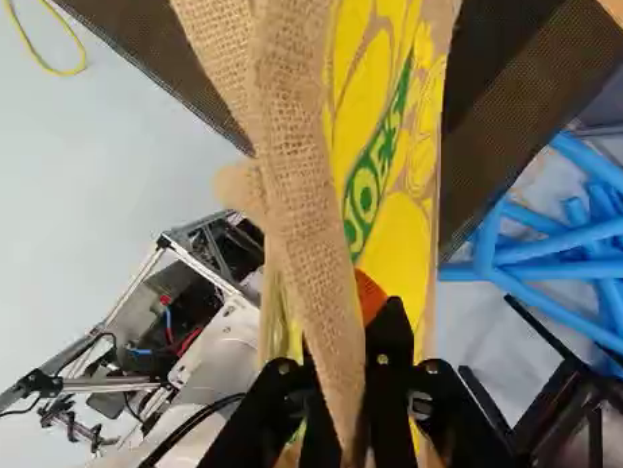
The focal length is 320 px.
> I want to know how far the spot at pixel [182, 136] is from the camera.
118.4 centimetres
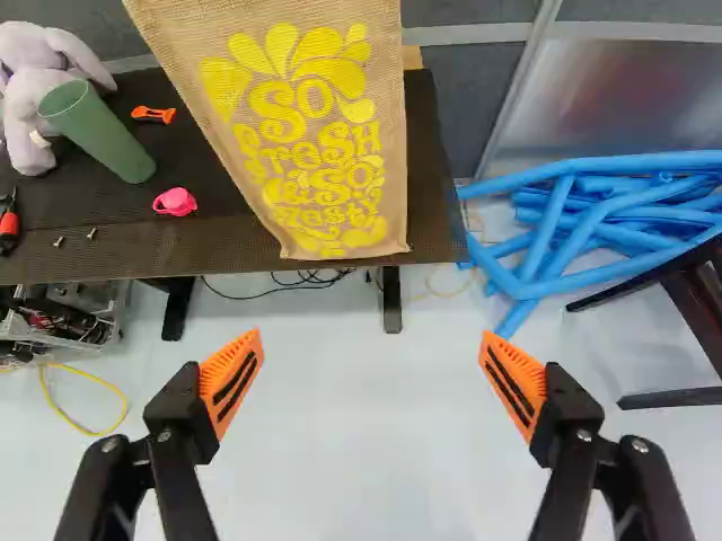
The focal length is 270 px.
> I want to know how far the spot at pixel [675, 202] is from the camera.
105.7 centimetres
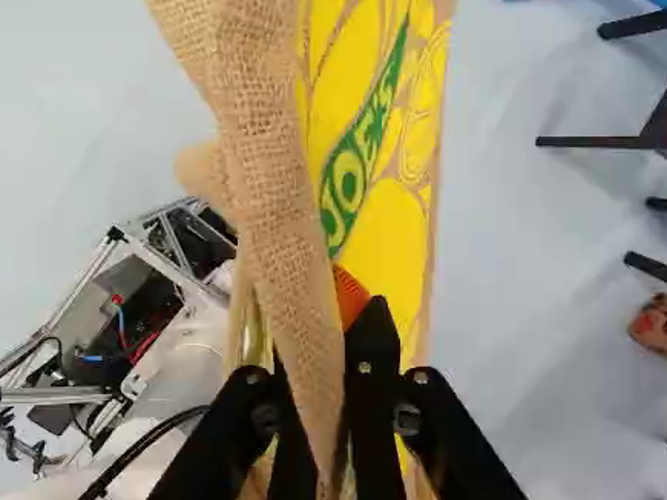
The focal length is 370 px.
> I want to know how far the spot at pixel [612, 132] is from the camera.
110.7 centimetres
